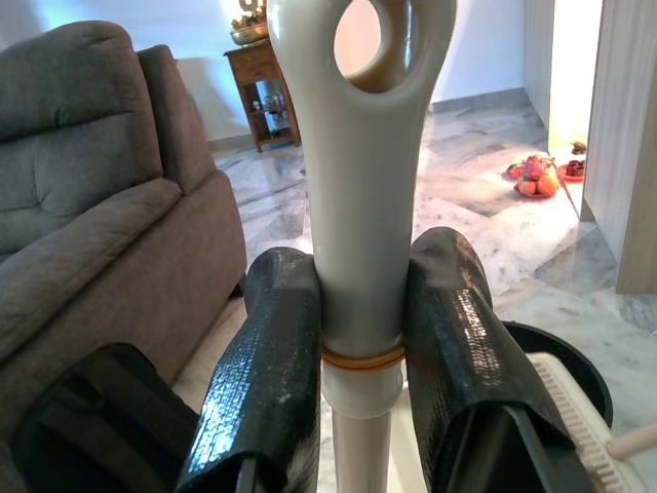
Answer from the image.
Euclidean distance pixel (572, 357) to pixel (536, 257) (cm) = 70.9
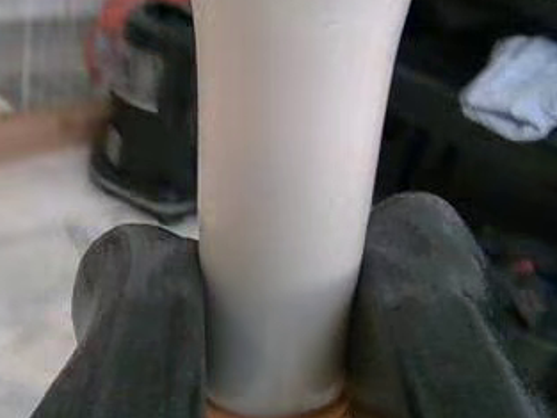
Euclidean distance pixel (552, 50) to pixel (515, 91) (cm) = 13.3
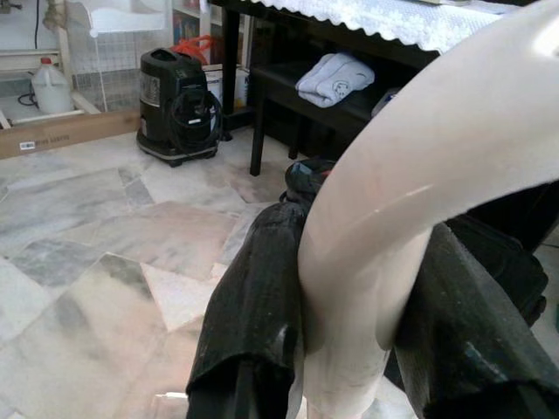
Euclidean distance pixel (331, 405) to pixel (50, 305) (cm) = 104.3
